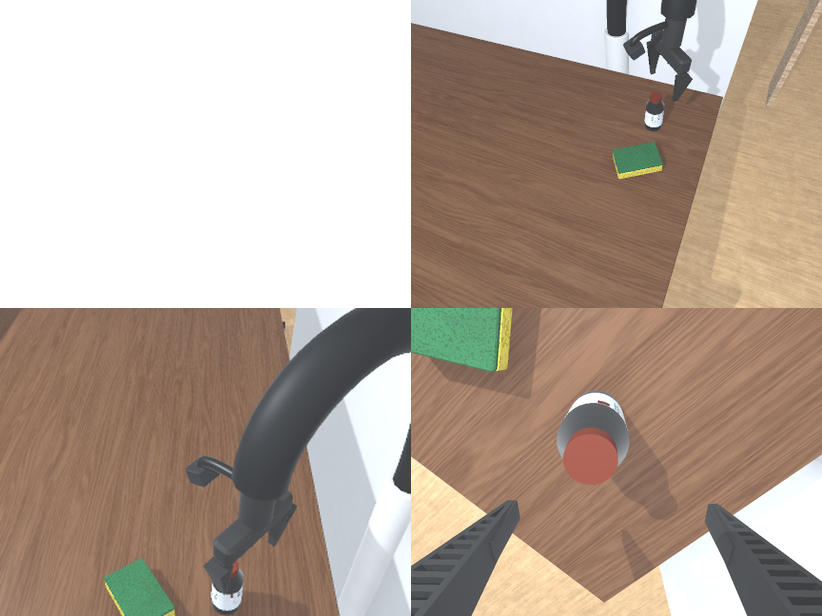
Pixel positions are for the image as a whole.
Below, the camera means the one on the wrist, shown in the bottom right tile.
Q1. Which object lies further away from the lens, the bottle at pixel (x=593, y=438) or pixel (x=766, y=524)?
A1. Pixel (x=766, y=524).

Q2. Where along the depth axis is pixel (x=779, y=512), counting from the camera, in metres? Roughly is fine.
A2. 0.47 m.

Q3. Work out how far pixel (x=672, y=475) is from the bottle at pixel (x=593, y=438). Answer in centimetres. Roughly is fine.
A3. 15 cm.

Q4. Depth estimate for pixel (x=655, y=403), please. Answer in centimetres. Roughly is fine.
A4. 24 cm.

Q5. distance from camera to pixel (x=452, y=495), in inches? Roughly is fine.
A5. 52 in.

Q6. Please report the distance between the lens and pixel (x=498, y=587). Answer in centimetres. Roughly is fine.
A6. 156 cm.

